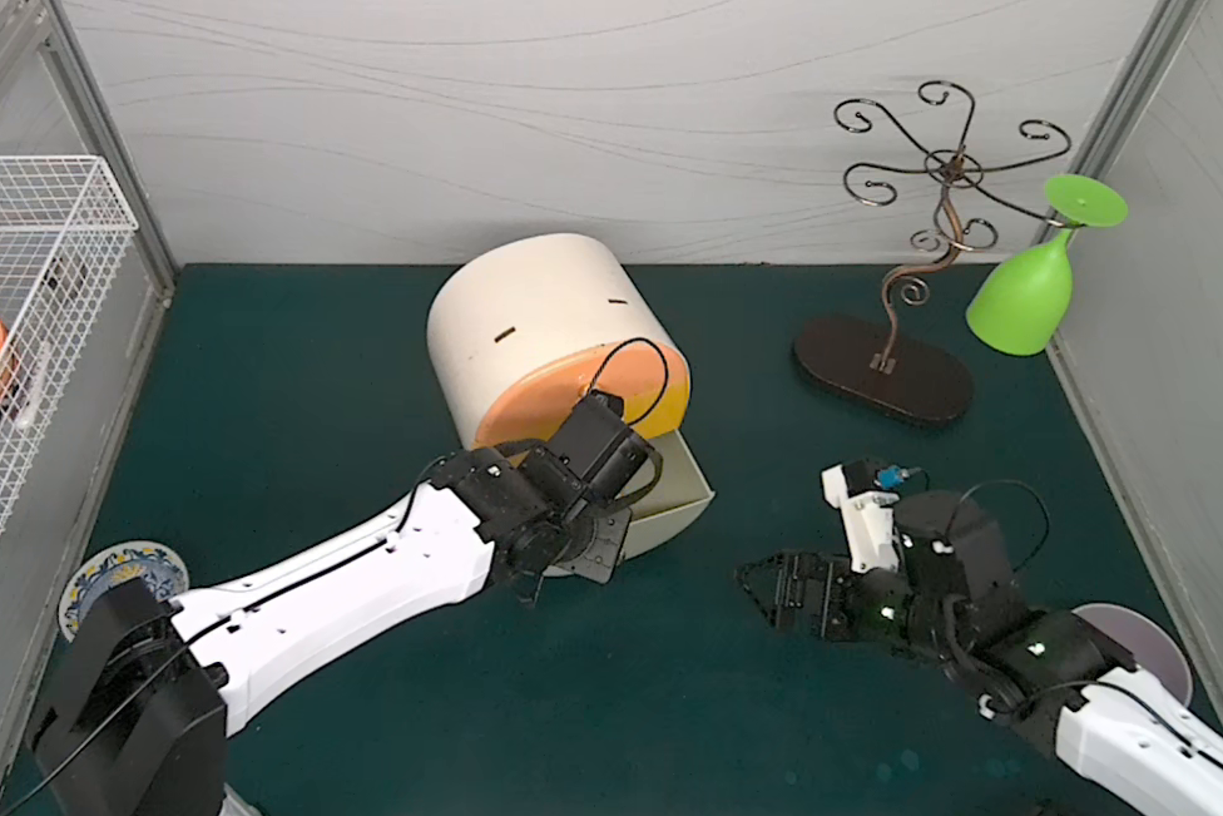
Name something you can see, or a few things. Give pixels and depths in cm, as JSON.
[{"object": "brown metal cup stand", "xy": [887, 370], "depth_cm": 111.4}, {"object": "green plastic goblet", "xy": [1020, 310], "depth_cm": 88.8}]
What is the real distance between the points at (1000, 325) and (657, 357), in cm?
42.6
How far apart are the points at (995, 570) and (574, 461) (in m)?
0.295
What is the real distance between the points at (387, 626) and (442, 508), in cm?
7.5
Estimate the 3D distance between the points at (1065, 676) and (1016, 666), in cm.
3.0
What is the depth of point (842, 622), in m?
0.723
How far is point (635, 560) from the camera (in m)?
0.940
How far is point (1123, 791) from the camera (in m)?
0.541
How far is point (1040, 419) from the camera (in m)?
1.096
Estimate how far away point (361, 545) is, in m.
0.519
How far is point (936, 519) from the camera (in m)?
0.638
